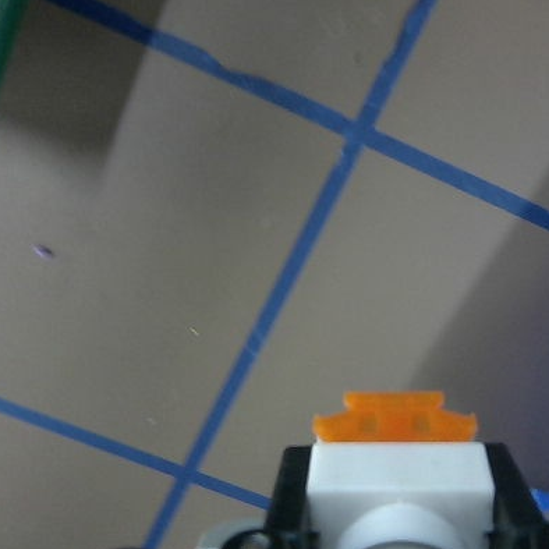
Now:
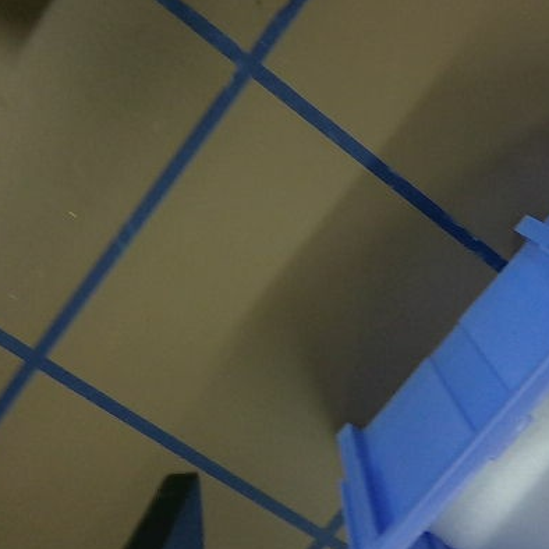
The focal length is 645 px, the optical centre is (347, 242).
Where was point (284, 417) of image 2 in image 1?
hidden
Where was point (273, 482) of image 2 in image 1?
out of view
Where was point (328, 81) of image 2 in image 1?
[457, 129]
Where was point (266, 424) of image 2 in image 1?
hidden
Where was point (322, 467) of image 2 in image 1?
hidden
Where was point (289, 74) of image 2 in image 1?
[408, 132]
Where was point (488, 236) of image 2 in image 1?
out of view
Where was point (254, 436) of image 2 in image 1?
hidden
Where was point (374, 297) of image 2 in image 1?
out of view
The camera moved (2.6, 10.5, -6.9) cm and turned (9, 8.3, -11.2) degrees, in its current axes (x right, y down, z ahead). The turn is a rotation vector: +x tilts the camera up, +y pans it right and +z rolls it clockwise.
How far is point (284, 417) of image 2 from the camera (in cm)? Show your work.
In image 1: hidden, so can't triangulate
Depth by eye ≈ 46.1 cm
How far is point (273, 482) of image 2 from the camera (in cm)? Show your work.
In image 1: out of view, so can't triangulate
Depth by eye ≈ 47.2 cm
